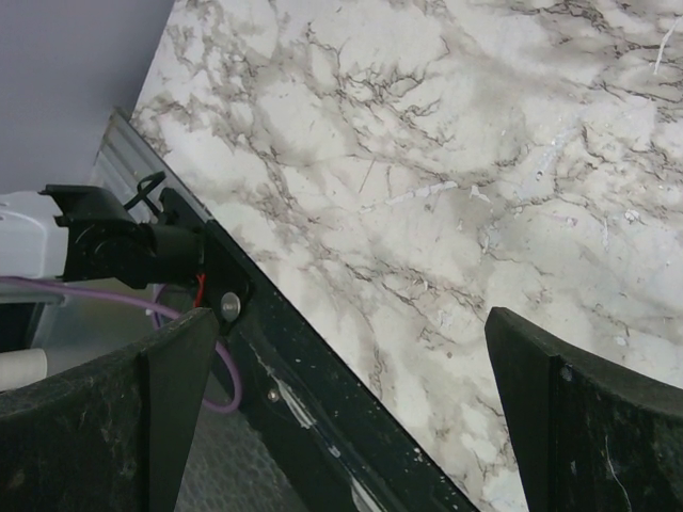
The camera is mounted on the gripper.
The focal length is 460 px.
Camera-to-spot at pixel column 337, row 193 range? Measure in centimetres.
40.3cm

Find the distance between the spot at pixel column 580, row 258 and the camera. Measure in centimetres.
27.7cm

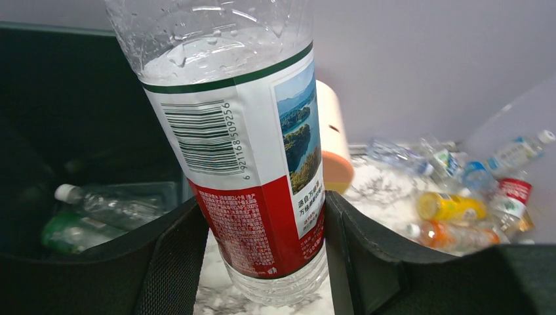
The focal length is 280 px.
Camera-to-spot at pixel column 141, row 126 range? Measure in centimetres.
45.5cm

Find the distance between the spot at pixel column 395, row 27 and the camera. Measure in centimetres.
47.3cm

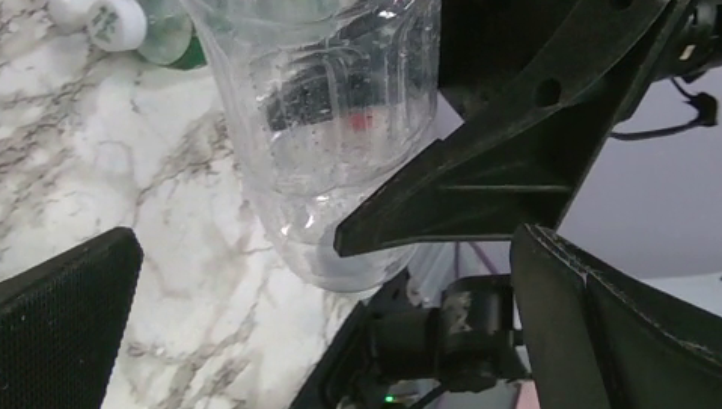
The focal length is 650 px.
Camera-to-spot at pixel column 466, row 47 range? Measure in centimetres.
25.4cm

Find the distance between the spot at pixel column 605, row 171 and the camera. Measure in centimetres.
77.6cm

